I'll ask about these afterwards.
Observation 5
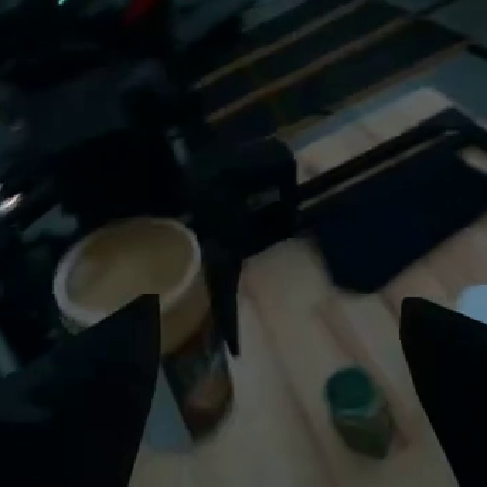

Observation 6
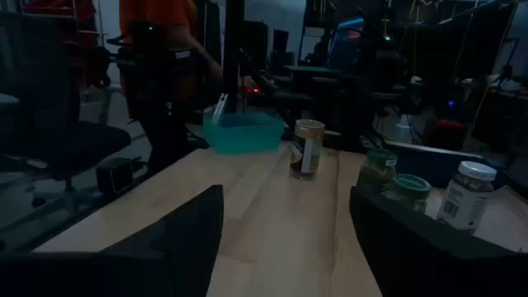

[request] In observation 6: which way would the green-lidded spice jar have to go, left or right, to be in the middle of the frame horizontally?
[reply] left
